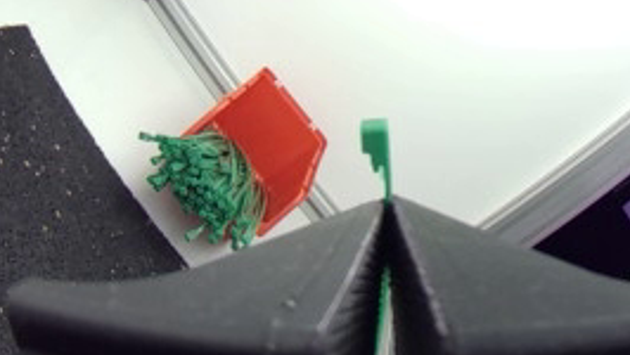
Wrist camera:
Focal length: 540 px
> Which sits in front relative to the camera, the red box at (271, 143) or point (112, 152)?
Point (112, 152)
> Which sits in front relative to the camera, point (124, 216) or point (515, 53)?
Point (124, 216)
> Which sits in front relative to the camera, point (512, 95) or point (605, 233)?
Point (512, 95)
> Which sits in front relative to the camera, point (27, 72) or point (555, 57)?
Point (27, 72)
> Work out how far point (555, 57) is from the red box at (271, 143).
46.1 centimetres
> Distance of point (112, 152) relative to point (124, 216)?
9.0 centimetres
